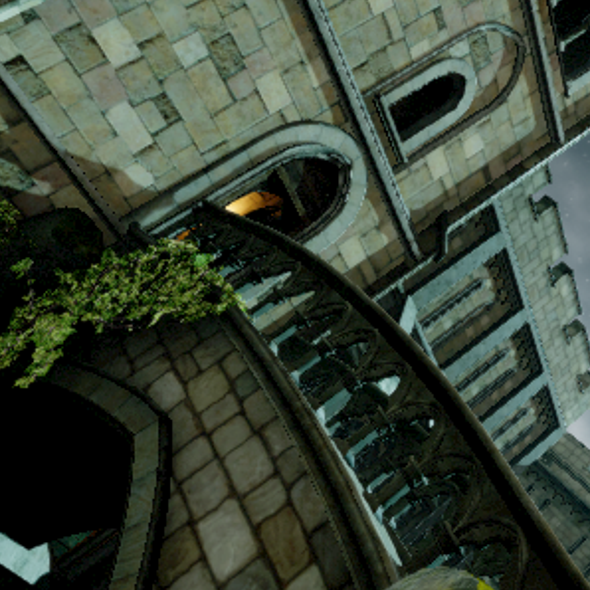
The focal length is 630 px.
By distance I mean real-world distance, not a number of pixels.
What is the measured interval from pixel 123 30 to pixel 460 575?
958 cm

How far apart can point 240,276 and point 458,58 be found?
6108mm

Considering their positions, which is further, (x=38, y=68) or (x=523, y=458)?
(x=523, y=458)

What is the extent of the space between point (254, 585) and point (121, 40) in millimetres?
7800

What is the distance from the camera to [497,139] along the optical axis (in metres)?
13.3

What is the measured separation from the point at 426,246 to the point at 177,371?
753 cm

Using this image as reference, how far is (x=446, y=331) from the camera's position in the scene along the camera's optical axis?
18.7 meters

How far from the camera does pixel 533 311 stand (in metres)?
19.7

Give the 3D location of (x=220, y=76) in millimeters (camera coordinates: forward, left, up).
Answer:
(10354, 1134, 3555)

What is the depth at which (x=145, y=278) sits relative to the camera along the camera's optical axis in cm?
871

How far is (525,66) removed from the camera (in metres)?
12.8

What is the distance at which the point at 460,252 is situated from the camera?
1760 cm

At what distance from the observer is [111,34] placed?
31.3ft

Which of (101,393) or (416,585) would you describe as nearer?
(416,585)

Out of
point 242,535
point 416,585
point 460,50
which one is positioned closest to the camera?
point 416,585

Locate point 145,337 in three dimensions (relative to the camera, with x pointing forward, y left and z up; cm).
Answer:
(831, 177, -49)

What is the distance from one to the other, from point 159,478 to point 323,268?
308cm

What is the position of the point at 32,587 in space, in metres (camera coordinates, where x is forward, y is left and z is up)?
(11.81, 4.23, -4.82)

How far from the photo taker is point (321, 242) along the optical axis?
12.4 metres

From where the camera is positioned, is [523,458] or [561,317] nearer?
[561,317]

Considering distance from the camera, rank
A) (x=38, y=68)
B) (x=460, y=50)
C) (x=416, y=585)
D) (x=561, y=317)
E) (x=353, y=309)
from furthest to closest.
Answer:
(x=561, y=317), (x=460, y=50), (x=38, y=68), (x=353, y=309), (x=416, y=585)

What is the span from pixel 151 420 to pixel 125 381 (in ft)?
2.72

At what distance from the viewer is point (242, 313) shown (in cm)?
751
